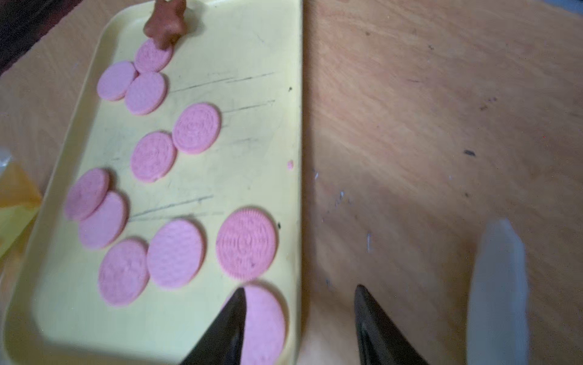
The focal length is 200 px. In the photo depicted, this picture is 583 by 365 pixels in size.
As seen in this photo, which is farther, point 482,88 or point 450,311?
point 482,88

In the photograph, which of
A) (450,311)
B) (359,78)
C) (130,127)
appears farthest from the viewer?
(130,127)

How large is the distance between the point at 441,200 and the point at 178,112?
211 millimetres

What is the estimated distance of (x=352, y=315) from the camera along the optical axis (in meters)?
0.114

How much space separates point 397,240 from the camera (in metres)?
0.120

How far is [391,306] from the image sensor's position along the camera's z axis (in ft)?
0.366

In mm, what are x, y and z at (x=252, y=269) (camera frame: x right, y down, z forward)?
(-27, 52, 128)

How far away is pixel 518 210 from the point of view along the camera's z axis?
0.370 ft

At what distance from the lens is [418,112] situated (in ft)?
0.454

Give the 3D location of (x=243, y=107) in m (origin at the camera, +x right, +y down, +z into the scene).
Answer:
(-0.043, -0.056, 0.168)

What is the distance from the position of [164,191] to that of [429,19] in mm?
241

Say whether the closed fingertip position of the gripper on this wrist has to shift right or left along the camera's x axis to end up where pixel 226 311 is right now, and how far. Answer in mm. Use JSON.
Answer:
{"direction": "left", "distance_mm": 27}

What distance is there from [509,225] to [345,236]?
0.289 ft

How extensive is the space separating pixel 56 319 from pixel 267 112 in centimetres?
21.2

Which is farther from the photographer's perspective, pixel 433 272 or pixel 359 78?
pixel 359 78

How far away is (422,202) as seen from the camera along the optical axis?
4.84 inches

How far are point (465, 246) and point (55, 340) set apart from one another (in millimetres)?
278

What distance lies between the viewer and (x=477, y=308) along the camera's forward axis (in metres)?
0.101

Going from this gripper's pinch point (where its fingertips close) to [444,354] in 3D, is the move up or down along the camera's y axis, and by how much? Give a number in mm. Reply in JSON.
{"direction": "down", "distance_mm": 31}

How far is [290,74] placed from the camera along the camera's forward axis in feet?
0.549

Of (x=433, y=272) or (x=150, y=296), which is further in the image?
(x=150, y=296)

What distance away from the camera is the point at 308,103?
0.157m

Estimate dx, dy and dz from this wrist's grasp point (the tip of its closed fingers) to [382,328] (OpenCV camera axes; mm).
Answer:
(29, -4, -26)

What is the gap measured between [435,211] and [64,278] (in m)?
0.270

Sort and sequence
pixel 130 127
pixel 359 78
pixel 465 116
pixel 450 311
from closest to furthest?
1. pixel 450 311
2. pixel 465 116
3. pixel 359 78
4. pixel 130 127

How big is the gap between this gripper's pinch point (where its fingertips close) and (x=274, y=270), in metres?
0.035

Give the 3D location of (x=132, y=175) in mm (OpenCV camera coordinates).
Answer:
(-138, -4, 172)
